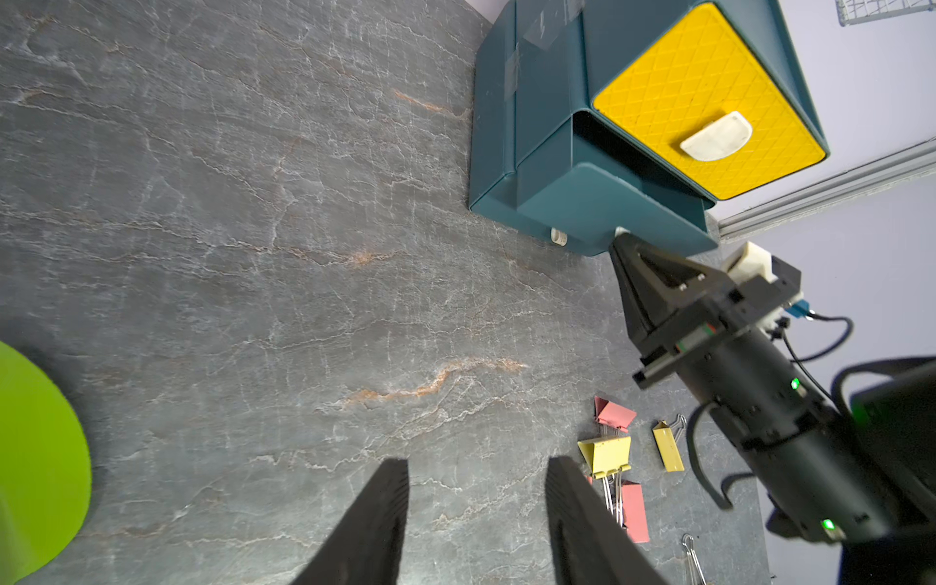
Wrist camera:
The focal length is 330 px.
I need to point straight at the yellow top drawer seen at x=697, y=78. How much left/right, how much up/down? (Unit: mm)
right 134, then up 104
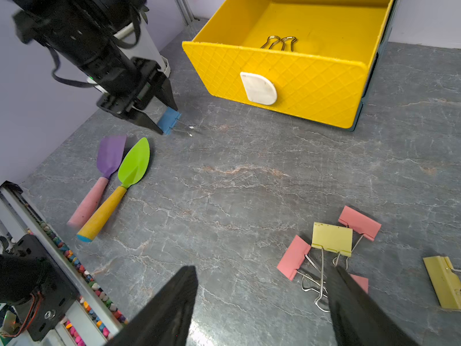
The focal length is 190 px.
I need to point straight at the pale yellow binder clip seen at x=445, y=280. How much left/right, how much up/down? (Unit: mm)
right 215, then down 122
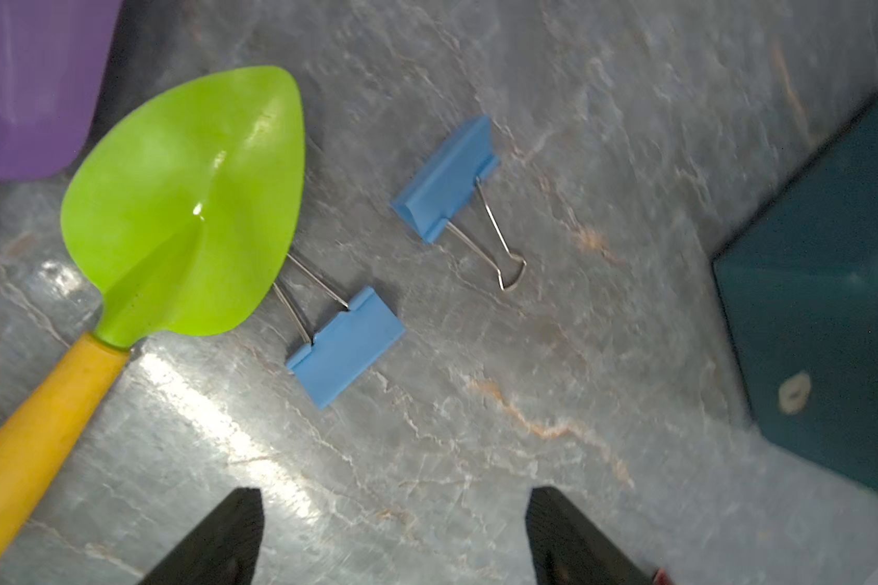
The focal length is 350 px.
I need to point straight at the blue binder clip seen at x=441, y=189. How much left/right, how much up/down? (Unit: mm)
right 23, then up 62
